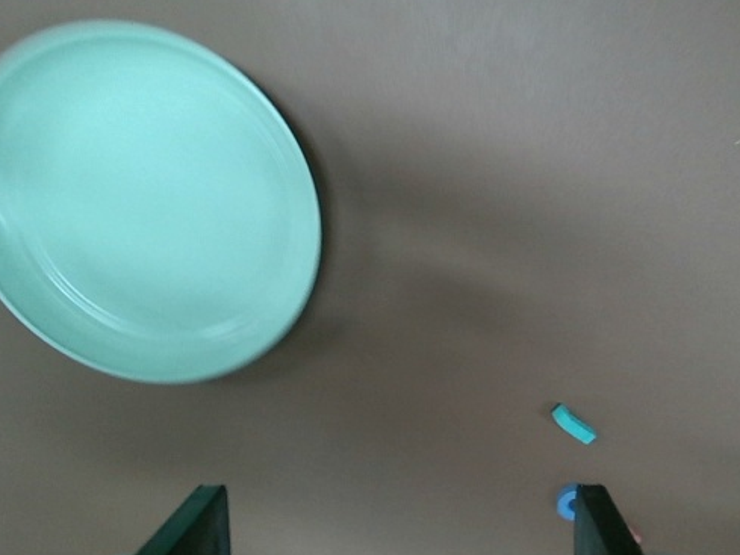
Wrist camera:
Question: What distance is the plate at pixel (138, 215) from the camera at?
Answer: About 34.2 centimetres

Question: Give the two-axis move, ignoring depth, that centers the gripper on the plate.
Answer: Left: 16.7 centimetres; up: 8.2 centimetres

